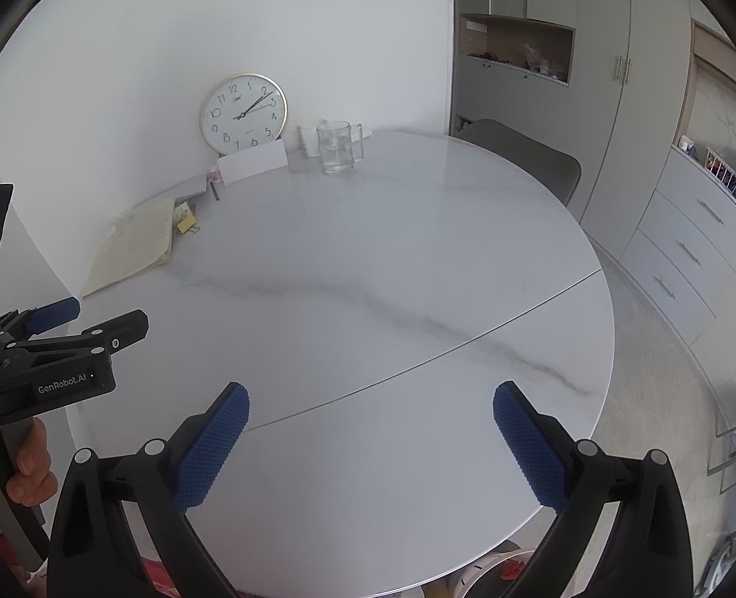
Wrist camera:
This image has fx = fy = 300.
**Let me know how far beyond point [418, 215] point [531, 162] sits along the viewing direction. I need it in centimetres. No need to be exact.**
13

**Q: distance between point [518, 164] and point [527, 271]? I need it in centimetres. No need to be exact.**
47

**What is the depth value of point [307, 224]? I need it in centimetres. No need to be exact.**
57

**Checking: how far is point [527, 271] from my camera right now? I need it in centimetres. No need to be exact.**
46

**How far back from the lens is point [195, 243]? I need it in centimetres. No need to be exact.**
56

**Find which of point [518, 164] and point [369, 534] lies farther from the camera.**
point [518, 164]

